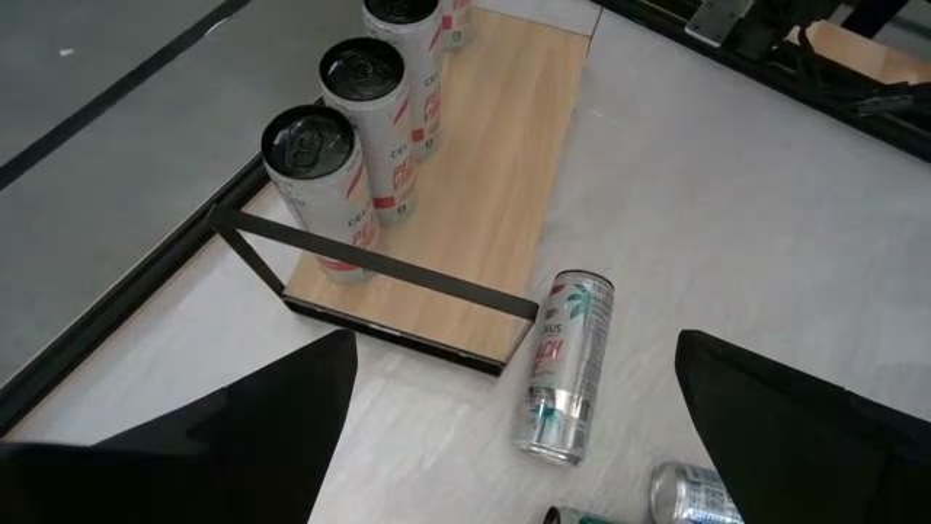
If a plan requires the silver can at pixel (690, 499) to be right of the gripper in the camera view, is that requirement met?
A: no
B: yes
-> B
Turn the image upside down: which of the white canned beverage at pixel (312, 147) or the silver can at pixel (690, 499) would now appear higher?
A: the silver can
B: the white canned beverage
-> A
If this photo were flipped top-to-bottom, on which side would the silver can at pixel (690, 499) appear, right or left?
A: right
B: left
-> A
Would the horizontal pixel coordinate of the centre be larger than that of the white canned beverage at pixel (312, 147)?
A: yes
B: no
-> A
